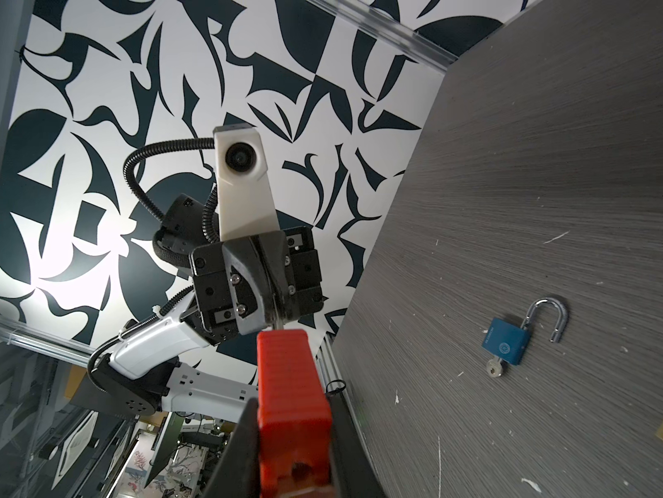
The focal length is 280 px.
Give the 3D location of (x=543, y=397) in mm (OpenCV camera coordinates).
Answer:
(186, 124, 276)

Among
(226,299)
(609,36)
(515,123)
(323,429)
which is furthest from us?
(515,123)

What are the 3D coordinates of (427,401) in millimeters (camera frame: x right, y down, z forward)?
(124, 191, 392)

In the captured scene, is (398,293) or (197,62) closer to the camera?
(398,293)

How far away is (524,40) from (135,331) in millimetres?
738

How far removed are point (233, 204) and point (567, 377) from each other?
0.309m

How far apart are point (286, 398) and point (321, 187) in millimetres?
708

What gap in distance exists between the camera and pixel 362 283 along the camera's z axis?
718 mm

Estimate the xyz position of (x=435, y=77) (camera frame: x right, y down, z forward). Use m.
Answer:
(0.260, -0.416, 0.770)

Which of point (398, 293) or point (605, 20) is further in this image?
point (398, 293)

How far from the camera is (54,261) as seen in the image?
24.96 inches

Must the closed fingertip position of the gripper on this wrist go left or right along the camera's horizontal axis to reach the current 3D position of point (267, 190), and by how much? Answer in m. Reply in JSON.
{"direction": "left", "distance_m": 0.035}

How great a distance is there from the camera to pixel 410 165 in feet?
2.317

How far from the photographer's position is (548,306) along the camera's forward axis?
11.86 inches

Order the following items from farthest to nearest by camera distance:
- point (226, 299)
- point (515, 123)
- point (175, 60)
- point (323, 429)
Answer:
point (175, 60) > point (515, 123) > point (226, 299) > point (323, 429)

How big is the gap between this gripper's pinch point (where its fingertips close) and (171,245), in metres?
0.224

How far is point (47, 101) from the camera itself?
575 millimetres

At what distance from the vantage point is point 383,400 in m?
0.479

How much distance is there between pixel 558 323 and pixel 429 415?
188 mm

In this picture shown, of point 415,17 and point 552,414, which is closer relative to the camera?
point 552,414

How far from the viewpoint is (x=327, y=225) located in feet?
2.559

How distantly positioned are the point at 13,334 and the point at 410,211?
41.39 inches

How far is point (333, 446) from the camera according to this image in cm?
7.3

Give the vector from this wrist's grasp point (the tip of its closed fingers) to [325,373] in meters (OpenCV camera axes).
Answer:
(-0.008, 0.254, 0.637)

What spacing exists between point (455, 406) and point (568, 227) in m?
0.217

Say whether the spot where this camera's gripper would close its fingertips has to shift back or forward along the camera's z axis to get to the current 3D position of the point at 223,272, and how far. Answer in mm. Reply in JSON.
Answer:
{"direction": "forward", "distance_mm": 117}

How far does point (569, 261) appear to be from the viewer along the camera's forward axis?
300 millimetres
